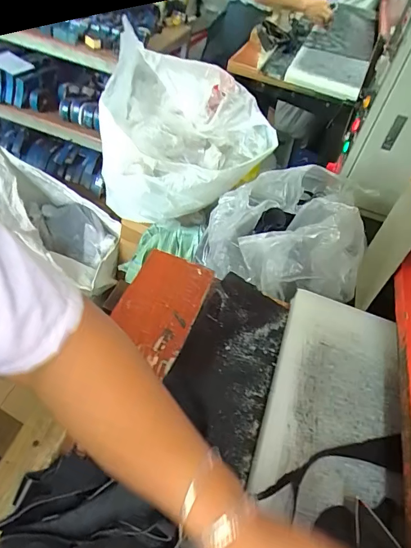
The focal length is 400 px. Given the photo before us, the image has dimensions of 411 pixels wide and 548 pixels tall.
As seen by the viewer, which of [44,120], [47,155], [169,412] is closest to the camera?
[169,412]

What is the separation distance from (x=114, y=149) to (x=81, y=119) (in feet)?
0.968

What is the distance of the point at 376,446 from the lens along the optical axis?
0.482 m

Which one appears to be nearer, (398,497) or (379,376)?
(398,497)

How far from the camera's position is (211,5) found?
145.3cm

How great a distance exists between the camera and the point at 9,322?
0.277m

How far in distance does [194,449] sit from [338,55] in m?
1.439

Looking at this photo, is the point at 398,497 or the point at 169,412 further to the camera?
the point at 398,497

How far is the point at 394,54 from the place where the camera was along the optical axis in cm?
122.9

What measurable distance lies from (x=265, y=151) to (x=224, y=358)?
0.800m

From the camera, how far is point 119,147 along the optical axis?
1.043 metres

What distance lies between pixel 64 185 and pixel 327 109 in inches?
37.41

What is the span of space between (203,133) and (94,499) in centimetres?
97.4

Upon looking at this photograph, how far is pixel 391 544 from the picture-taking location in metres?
0.391

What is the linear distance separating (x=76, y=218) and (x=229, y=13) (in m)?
0.871

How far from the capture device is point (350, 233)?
2.224ft

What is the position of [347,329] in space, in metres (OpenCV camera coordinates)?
(0.209, 0.083, 0.596)

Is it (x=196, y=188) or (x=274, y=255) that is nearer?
(x=274, y=255)

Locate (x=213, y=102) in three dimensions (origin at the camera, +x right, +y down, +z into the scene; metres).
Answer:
(0.021, -0.467, 1.095)

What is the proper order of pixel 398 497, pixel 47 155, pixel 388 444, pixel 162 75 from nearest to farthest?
pixel 398 497
pixel 388 444
pixel 162 75
pixel 47 155

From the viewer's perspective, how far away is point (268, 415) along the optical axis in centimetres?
49.5

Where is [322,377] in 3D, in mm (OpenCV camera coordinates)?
(155, 137, 534)

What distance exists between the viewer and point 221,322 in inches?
23.36
